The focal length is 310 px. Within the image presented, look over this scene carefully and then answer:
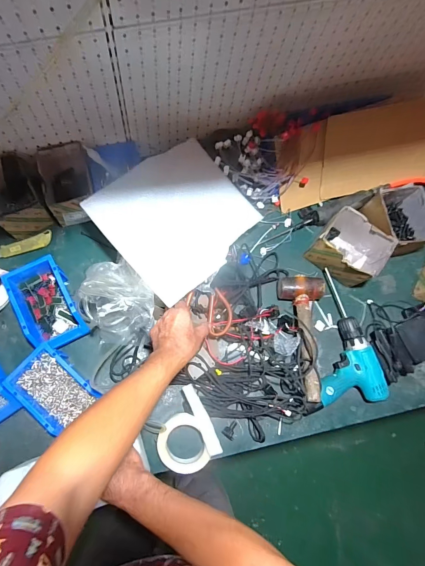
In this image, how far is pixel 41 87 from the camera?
569mm

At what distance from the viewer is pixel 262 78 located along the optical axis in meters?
0.71

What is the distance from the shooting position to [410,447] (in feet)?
4.69

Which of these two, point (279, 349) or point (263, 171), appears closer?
point (279, 349)

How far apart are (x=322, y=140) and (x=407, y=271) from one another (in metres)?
0.38

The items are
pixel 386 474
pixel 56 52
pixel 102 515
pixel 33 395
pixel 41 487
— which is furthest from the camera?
pixel 386 474

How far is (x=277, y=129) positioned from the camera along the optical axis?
0.76 metres

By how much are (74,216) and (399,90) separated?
2.783ft

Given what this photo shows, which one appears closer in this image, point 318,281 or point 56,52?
point 56,52

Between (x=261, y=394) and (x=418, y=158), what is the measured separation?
2.259ft

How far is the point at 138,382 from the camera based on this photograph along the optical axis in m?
0.41

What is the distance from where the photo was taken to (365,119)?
0.76 m

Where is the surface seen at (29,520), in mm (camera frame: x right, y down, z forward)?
(-153, 200, 228)

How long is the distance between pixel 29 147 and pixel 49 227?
0.17 meters

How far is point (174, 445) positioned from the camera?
65.0cm

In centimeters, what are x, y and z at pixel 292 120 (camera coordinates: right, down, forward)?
(16.9, -35.3, 74.8)

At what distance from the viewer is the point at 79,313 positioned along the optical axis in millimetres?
635

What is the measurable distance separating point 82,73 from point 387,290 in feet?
2.61

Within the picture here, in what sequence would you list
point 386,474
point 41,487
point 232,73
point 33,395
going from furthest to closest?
point 386,474, point 232,73, point 33,395, point 41,487

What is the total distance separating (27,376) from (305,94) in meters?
0.88

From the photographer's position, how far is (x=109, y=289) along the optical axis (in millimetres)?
592

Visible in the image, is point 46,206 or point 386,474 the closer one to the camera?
point 46,206

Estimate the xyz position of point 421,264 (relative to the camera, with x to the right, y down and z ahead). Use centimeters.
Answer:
(50.7, -3.6, 83.6)
